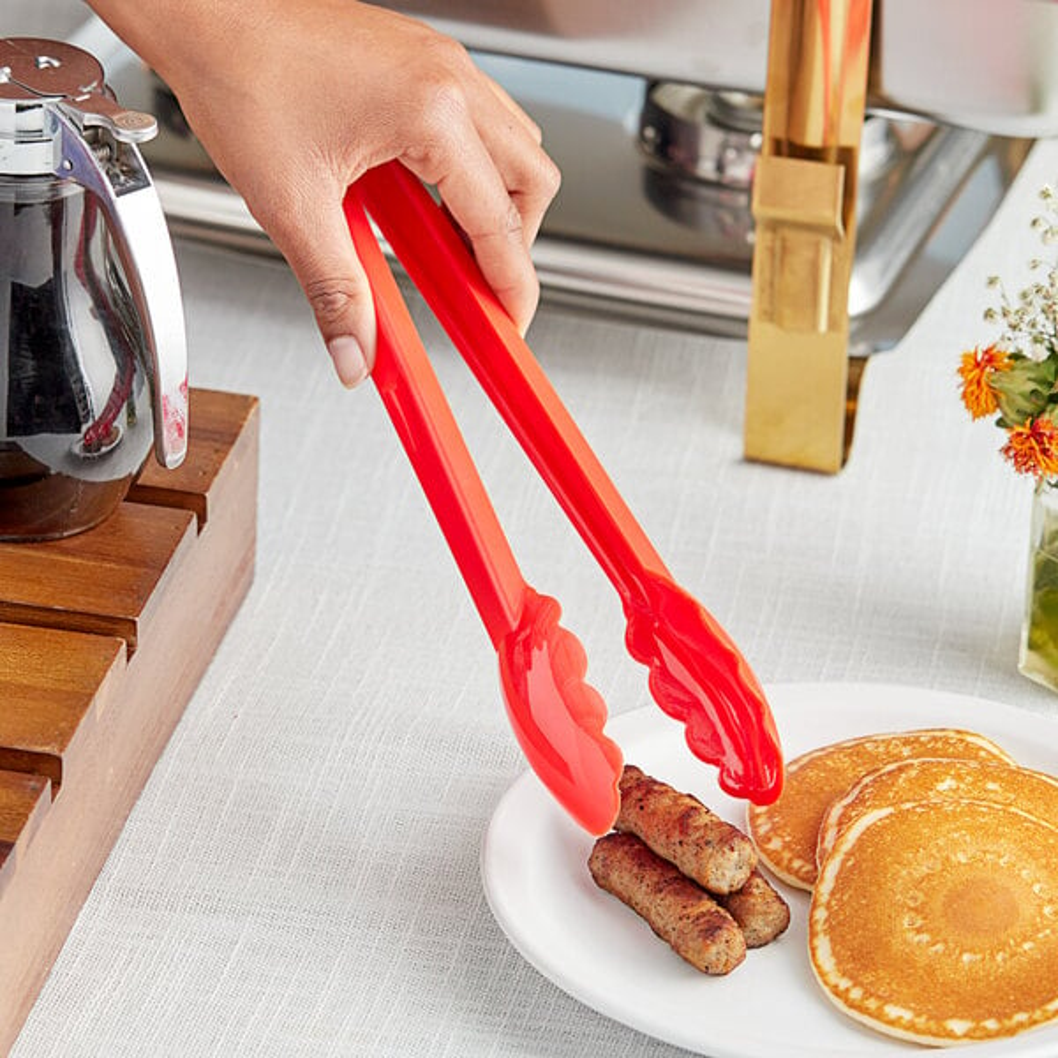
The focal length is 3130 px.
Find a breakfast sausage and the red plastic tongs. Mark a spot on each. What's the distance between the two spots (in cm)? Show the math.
Breakfast sausage: pixel (669, 903), depth ≈ 108.8 cm
Red plastic tongs: pixel (589, 506), depth ≈ 110.3 cm
Gap in the image plane ≈ 14.1 cm
Depth gap = 110.3 - 108.8 = 1.5 cm
Straight-line distance = √(gap in the image plane² + depth gap²) = √(14.1² + 1.5²) = 14.2 cm
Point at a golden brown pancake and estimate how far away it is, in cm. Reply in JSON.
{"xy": [833, 782], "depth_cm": 115.9}
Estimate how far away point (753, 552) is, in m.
1.379
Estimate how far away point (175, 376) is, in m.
1.116
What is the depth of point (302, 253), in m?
1.123
